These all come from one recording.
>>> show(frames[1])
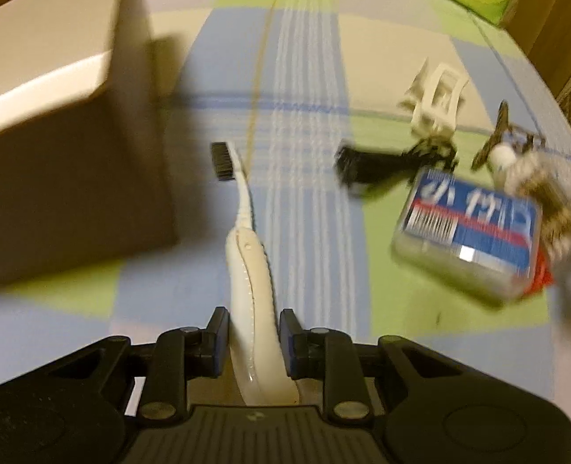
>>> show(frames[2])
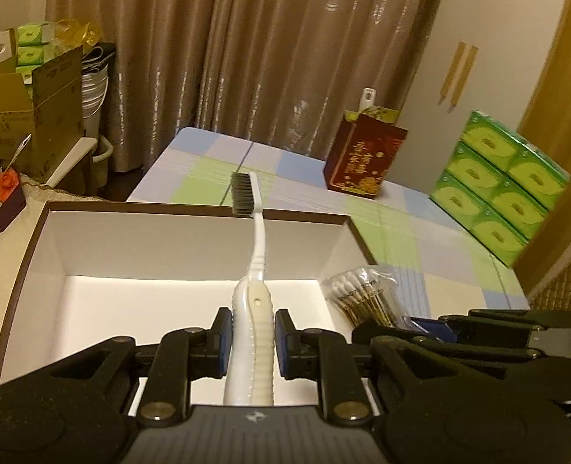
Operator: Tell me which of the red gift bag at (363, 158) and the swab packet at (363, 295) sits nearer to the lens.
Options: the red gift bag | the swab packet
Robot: the swab packet
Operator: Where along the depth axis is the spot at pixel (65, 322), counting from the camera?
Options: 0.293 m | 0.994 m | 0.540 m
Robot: 0.293 m
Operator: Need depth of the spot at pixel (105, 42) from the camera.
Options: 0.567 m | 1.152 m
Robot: 1.152 m
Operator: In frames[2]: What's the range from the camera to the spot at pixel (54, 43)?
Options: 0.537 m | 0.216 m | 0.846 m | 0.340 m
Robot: 0.846 m
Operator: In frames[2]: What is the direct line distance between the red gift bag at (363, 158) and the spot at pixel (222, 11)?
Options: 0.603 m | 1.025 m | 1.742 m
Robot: 1.025 m
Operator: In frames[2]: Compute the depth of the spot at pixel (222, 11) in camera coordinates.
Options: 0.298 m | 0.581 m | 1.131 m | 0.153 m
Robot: 1.131 m
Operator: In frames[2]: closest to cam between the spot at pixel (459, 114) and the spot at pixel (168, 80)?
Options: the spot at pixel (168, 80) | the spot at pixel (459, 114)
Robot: the spot at pixel (459, 114)
